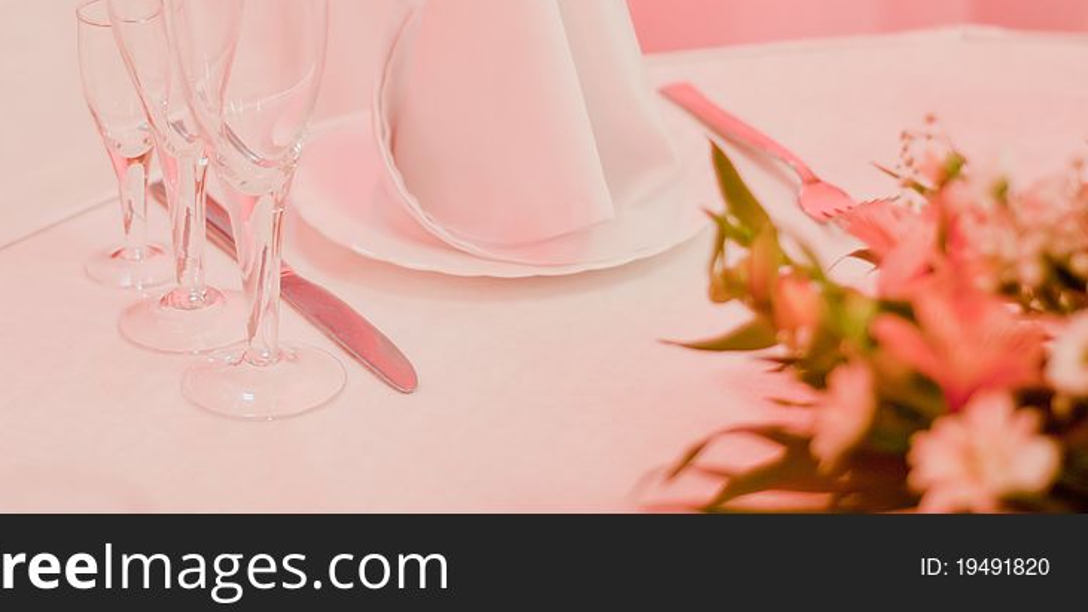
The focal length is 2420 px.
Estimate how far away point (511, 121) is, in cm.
107.3
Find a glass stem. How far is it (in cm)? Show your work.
Pixel: (261, 268)
Endpoints: (261, 194), (262, 364)
Apparent size = √((262 − 261)² + (364 − 194)²) = 170 px
Actual size ≈ 6.8 cm
Distance from the camera = focal length × actual size ÷ apparent size = 2420 × 6.8 ÷ 170 = 96.8 cm
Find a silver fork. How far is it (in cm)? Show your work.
Pixel: (750, 137)
Endpoints: (666, 85), (846, 212)
Apparent size = √((846 − 666)² + (212 − 85)²) = 220 px
Actual size ≈ 10.9 cm
Distance from the camera = focal length × actual size ÷ apparent size = 2420 × 10.9 ÷ 220 = 119.9 cm
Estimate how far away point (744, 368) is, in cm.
101.4
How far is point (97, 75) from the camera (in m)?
1.045
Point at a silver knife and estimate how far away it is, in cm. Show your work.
Pixel: (322, 307)
Endpoints: (158, 182), (417, 384)
Apparent size = √((417 − 158)² + (384 − 182)²) = 328 px
Actual size ≈ 14.1 cm
Distance from the camera = focal length × actual size ÷ apparent size = 2420 × 14.1 ÷ 328 = 104.0 cm
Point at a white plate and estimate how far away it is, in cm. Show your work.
Pixel: (402, 243)
Endpoints: (292, 198), (706, 222)
Apparent size = √((706 − 292)² + (222 − 198)²) = 415 px
Actual size ≈ 19.3 cm
Distance from the camera = focal length × actual size ÷ apparent size = 2420 × 19.3 ÷ 415 = 112.5 cm
